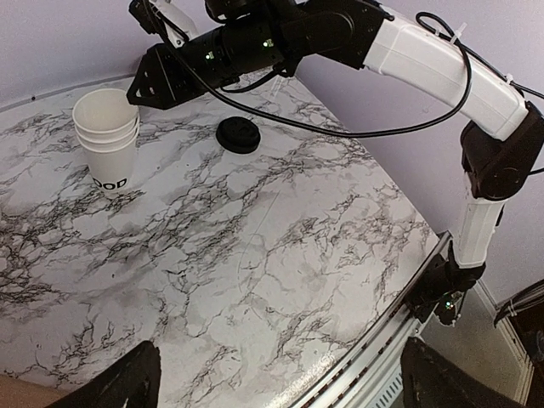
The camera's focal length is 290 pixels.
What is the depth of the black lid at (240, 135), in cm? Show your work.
Physical size ≈ 8.7 cm
Edges: (217, 128), (259, 142)
Size in the image = sqrt((259 - 217)^2 + (142 - 128)^2) = 44 px
Distance from the camera = focal length * physical size / size in the image = 290 * 8.7 / 44 = 57.3 cm
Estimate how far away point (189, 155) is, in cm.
49.4
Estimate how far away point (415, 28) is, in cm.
18.7
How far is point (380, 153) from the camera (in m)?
0.777
